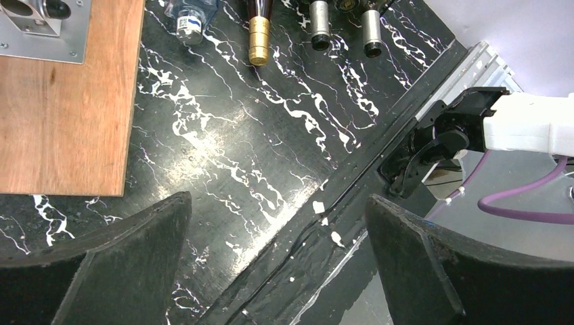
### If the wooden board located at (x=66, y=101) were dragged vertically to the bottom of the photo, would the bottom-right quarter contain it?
No.

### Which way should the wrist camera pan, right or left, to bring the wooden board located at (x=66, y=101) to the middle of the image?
Left.

